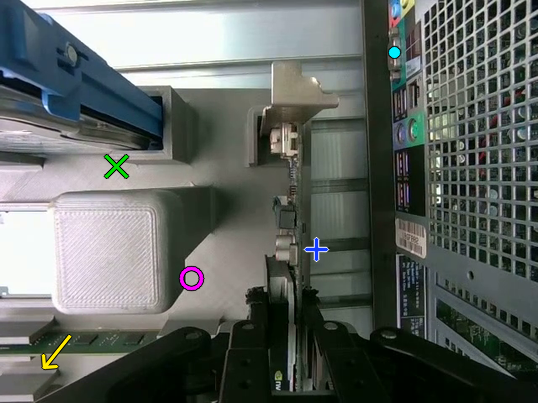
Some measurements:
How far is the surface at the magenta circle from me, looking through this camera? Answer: 21.7 centimeters
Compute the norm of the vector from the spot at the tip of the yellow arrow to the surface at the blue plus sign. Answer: 19.9 centimeters
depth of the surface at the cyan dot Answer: 18.6 centimeters
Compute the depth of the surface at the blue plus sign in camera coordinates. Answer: 22.4 centimeters
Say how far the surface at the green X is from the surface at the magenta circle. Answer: 8.7 centimeters
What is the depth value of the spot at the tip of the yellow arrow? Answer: 21.9 centimeters
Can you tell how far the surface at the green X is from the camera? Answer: 21.0 centimeters
